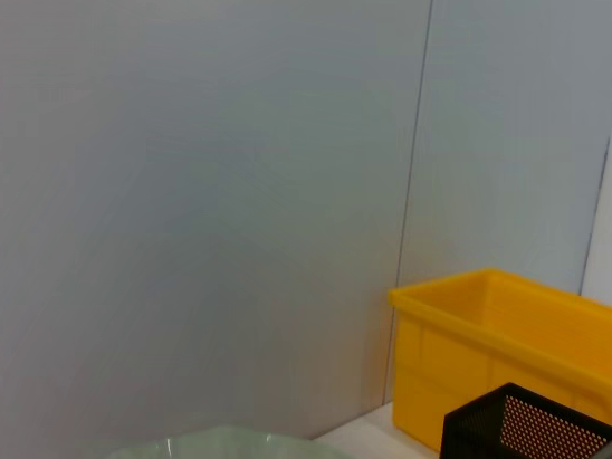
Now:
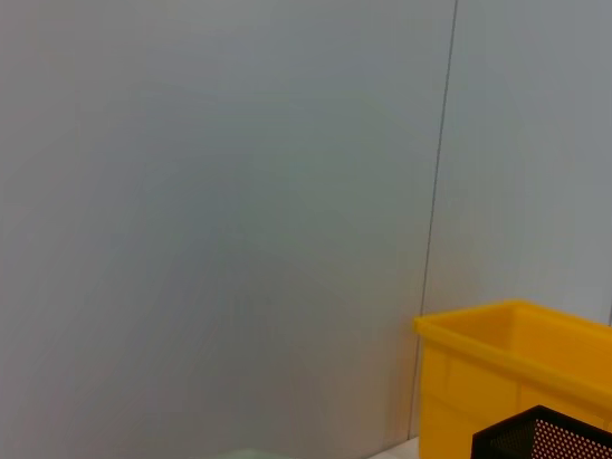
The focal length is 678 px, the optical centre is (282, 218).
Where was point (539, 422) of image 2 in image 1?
[509, 398]
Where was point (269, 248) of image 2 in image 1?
[245, 227]
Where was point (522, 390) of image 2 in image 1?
[493, 362]
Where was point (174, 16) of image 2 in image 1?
out of view
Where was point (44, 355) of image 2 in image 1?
[16, 344]
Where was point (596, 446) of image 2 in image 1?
[564, 423]
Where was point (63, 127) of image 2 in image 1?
[28, 113]
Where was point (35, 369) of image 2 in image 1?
[7, 357]
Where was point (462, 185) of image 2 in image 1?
[440, 156]
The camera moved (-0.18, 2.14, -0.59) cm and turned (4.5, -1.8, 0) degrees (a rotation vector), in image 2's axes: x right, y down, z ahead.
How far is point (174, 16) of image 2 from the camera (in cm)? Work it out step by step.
Same point in image 1: out of view, so can't triangulate
Depth ≈ 37.4 cm
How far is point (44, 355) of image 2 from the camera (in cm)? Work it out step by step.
Same point in image 1: (16, 344)
Lens distortion: small
Corrected for the turn = (16, 344) rotated by (-4.5, 1.8, 0) degrees = (36, 398)
Shift in y = 398 − 355 = 43 px
Pixels from centre = 398 − 218 = 180 px
Depth = (focal length × move down − pixels from centre × move ahead) / shift = (678 × 2.14 − 180 × (-0.59)) / 43 = (1450.92 − (-106.2)) / 43 = 1557.12 / 43 = 36.2 cm
